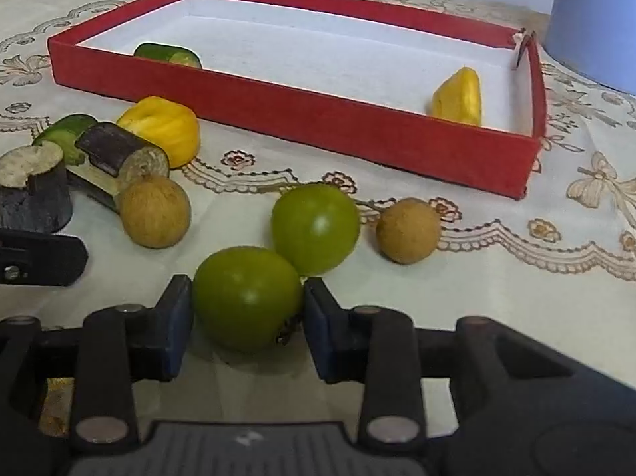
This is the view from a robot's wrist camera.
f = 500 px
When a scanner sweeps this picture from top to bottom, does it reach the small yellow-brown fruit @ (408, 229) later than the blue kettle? yes
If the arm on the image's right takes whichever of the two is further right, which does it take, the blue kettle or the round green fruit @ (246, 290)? the blue kettle
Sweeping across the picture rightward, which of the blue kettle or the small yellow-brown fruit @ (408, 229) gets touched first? the small yellow-brown fruit
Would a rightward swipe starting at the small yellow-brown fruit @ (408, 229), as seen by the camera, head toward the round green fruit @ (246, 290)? no
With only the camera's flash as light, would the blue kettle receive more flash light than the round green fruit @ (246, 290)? no
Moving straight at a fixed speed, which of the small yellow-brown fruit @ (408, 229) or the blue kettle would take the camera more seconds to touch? the blue kettle
